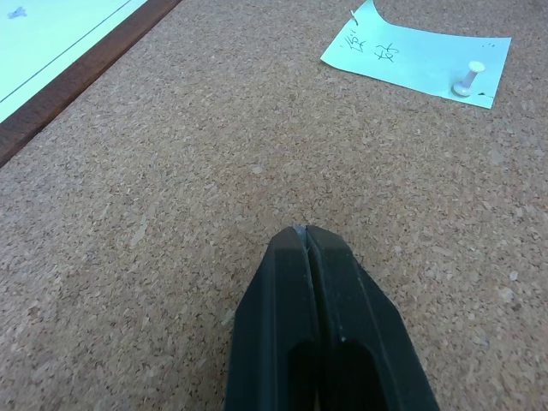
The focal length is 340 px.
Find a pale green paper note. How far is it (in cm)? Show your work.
Location: (425, 62)
Edge pixels: (341, 30), (501, 74)
Size in pixels = √((501 - 341)² + (74 - 30)²) = 166 px
Actual size ≈ 7.8 cm
Distance from the camera = focal length × actual size / size in pixels = 340 × 7.8 / 166 = 16.0 cm
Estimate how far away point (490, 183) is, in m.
0.115
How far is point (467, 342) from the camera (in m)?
0.087
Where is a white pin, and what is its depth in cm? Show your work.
Location: (461, 87)
Edge pixels: (458, 94), (481, 63)
Size in pixels = √((481 - 458)² + (94 - 63)²) = 39 px
Actual size ≈ 1.7 cm
Distance from the camera = focal length × actual size / size in pixels = 340 × 1.7 / 39 = 14.8 cm
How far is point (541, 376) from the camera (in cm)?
8.2
